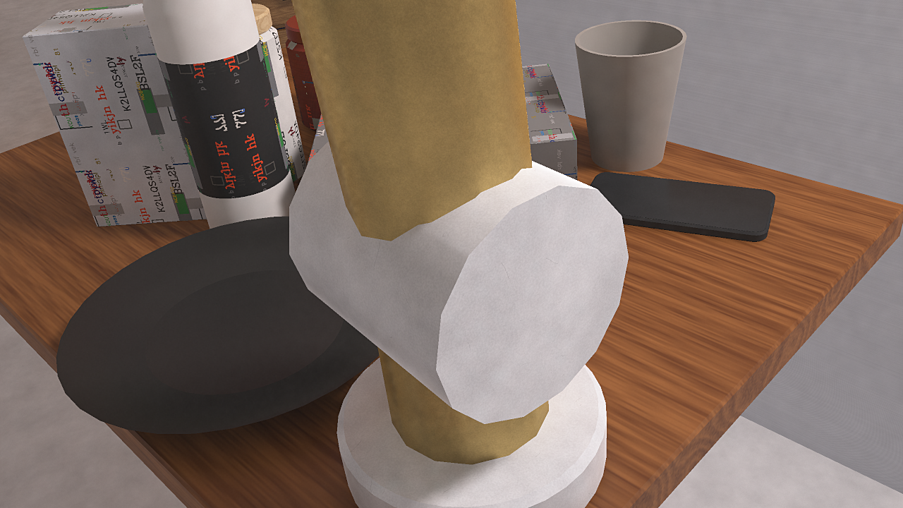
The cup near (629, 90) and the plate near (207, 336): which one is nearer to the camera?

The nearer one is the plate.

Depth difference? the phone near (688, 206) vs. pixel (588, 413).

Roughly 20.9 centimetres.

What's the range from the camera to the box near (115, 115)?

The camera is 64.1 centimetres from the box near (115, 115).

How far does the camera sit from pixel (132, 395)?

Pixel (132, 395) sits about 49.0 centimetres away.

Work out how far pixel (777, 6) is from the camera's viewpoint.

It's about 93.5 centimetres away.

